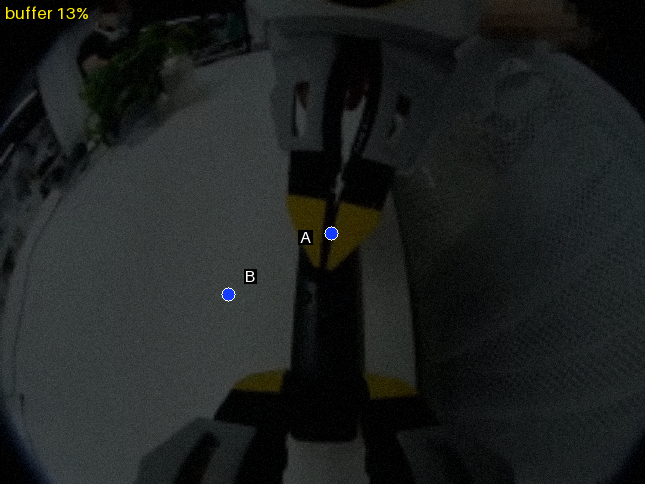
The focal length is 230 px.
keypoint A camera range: 4.9 inches
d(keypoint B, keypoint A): 3.4 inches
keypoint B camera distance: 5.9 inches
